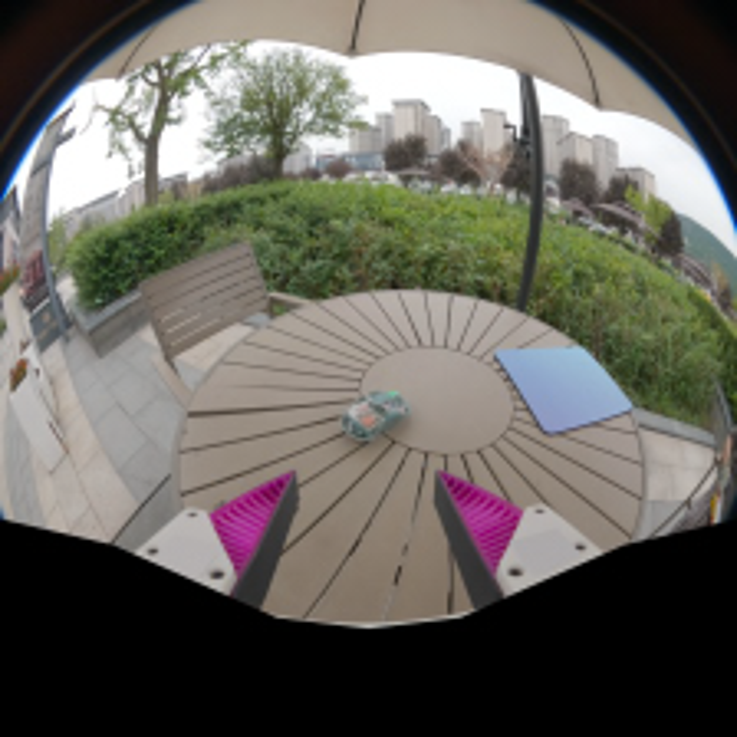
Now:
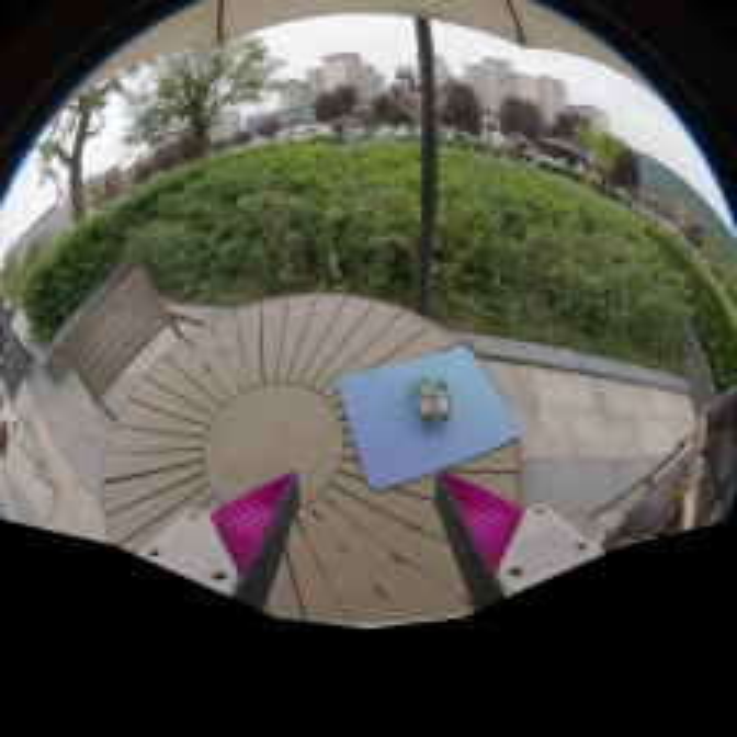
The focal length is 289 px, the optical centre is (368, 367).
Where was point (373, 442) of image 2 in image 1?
[538, 398]
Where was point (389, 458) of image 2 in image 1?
[554, 411]
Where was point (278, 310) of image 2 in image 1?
[417, 299]
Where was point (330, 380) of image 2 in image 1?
[485, 352]
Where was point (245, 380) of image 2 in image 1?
[400, 341]
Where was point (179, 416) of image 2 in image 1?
[320, 359]
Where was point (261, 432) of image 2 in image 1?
[430, 381]
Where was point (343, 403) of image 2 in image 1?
[505, 368]
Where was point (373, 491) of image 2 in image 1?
[547, 435]
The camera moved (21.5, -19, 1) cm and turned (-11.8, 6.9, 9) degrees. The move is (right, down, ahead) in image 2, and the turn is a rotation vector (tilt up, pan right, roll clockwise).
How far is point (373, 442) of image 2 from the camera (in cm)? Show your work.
In image 1: (538, 398)
Lens distortion: too large to triangulate
Depth by eye ≈ 42.7 cm
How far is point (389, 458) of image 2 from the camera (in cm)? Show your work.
In image 1: (554, 411)
Lens distortion: too large to triangulate
Depth by eye ≈ 40.7 cm
